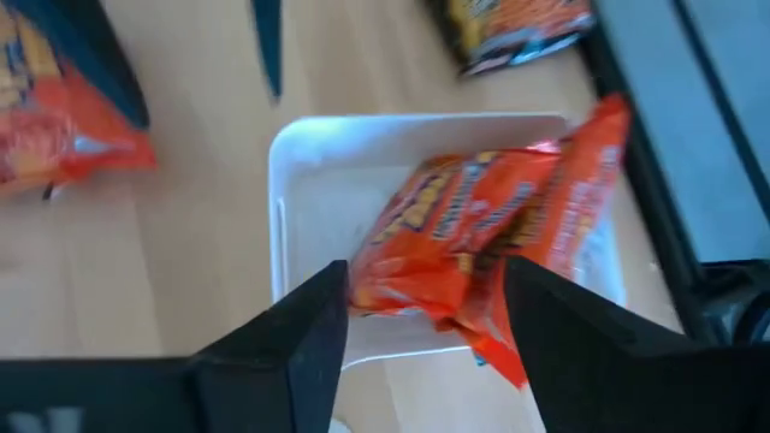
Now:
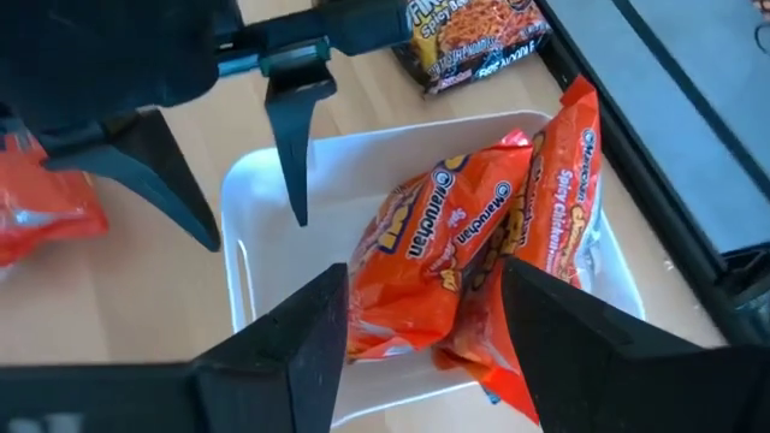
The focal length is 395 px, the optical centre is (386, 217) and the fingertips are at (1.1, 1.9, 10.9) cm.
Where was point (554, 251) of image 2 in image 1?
[559, 252]
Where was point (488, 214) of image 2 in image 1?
[507, 209]
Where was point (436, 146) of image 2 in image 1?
[467, 133]
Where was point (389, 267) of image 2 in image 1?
[413, 244]
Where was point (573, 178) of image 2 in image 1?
[587, 189]
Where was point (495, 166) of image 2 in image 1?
[520, 168]
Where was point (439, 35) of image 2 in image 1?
[484, 19]
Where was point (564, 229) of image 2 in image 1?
[571, 233]
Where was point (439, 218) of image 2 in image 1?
[463, 206]
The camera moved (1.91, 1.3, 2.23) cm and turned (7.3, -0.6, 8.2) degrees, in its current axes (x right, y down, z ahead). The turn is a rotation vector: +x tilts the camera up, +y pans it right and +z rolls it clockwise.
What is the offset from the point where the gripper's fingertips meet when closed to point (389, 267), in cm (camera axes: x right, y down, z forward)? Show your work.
Same point in image 1: (413, 244)
Lens distortion: small
Without the rotation = (413, 244) rotated by (-7.3, 0.6, -8.2) degrees = (425, 291)
Disparity in x = 425 − 389 = 36 px
Pixels from centre = 425 − 386 = 39 px
Depth = (focal length × move right − pixels from centre × move ahead) / disparity = (395 × 1.91 − 39 × 2.23) / 36 = (754.45 − 86.97) / 36 = 667.48 / 36 = 18.5 cm
Right of the camera = (x − centre x) × depth / focal length = (389 − 386) × 18.5 / 395 = 0.1 cm
Down from the camera = (y − centre y) × depth / focal length = (267 − 217) × 18.5 / 395 = 2.3 cm
Offset = (right, down, depth) − fingertips = (0.1, 2.3, 18.5) − (1.1, 1.9, 10.9) = (-1.0, 0.4, 7.6) cm
Would the fingertips close on that exact spot? no
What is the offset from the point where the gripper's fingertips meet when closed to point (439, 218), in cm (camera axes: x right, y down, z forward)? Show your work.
Same point in image 1: (463, 206)
Lens distortion: small
Without the rotation = (463, 206) rotated by (-7.3, 0.6, -8.2) degrees = (469, 245)
Disparity in x = 469 − 439 = 30 px
Pixels from centre = 469 − 386 = 83 px
Depth = (focal length × move right − pixels from centre × move ahead) / disparity = (395 × 1.91 − 83 × 2.23) / 30 = (754.45 − 185.09) / 30 = 569.36 / 30 = 19.0 cm
Right of the camera = (x − centre x) × depth / focal length = (439 − 386) × 19.0 / 395 = 2.5 cm
Down from the camera = (y − centre y) × depth / focal length = (218 − 217) × 19.0 / 395 = 0.0 cm
Offset = (right, down, depth) − fingertips = (2.5, 0.0, 19.0) − (1.1, 1.9, 10.9) = (1.4, -1.9, 8.1) cm
Would the fingertips close on that exact spot? no
